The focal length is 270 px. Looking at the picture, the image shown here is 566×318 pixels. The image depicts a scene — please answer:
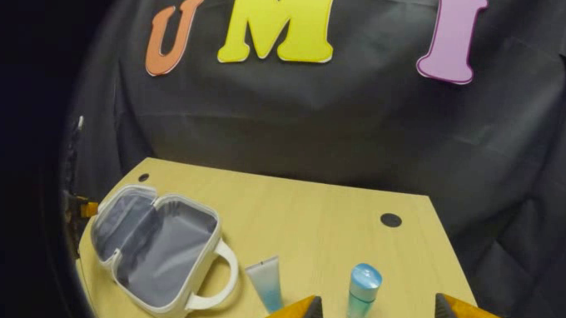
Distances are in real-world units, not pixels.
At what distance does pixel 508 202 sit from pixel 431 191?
0.973 ft

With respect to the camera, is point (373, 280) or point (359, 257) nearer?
point (373, 280)

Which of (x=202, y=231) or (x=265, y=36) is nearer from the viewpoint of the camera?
(x=202, y=231)

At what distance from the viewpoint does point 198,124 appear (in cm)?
80.9

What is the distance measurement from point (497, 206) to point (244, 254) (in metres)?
0.78

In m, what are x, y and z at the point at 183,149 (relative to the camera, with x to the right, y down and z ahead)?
(-0.329, -0.046, 0.852)

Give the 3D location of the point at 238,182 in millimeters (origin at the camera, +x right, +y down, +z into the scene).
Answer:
(-128, 70, 768)

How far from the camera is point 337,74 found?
61.8 centimetres

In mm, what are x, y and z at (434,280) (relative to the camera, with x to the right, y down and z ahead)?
(276, 261, 409)

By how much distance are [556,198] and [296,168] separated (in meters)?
0.81

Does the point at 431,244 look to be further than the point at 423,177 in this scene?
No

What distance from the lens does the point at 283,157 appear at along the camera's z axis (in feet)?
2.54

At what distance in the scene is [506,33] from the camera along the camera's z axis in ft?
1.50

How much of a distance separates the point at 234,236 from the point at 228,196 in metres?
0.16

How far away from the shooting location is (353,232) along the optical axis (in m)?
0.56

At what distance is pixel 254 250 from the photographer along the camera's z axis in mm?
510

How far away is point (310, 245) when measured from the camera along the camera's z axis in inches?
20.59

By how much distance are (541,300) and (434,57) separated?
91.9cm

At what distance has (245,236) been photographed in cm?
55.4

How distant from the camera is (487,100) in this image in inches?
21.62

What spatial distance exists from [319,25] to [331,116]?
0.868 ft
